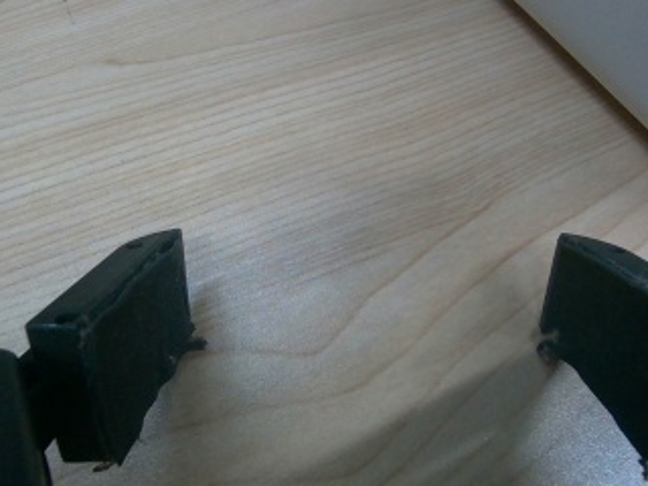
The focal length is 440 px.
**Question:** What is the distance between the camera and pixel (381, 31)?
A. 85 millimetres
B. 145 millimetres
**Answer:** B.

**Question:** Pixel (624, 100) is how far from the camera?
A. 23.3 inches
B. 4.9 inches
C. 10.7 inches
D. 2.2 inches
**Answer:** B.

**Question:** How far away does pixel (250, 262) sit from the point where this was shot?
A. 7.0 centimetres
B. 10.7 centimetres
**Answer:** B.

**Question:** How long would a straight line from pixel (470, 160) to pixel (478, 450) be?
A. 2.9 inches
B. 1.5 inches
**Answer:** A.

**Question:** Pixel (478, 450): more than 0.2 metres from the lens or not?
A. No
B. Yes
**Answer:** A.

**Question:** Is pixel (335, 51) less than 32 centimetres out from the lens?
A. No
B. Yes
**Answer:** B.

